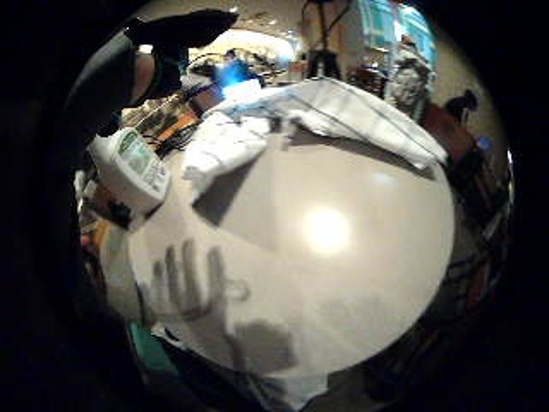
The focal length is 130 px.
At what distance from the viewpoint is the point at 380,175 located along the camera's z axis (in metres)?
0.151

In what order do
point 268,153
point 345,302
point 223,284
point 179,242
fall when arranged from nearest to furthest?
point 345,302 → point 223,284 → point 179,242 → point 268,153

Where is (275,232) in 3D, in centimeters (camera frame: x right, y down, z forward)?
(-0.3, 3.5, 13.1)

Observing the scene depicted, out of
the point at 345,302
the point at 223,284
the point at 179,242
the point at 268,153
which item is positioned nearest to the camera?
the point at 345,302

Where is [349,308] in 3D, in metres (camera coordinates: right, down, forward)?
(0.058, 0.091, 0.077)

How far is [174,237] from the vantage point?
0.475 feet

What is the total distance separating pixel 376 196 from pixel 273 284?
0.150m

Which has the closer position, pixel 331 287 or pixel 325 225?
pixel 331 287

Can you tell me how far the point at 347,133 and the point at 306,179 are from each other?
114 mm

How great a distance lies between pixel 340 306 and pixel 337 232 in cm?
6.9

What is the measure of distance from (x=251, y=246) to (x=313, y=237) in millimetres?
62

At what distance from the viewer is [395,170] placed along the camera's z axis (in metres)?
0.151

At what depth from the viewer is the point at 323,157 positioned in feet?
0.621

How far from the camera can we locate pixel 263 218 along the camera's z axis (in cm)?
14.3

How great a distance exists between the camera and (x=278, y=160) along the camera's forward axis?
0.657 feet

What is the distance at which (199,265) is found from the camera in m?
0.118

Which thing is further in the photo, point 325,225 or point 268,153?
point 268,153

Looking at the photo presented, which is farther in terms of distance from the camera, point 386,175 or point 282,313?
point 386,175

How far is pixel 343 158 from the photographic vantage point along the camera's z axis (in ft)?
0.592

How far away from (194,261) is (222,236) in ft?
0.150

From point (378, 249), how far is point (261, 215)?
128 mm

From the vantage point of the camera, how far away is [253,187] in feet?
0.572

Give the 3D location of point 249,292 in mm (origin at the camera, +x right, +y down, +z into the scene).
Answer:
(-26, 85, 98)
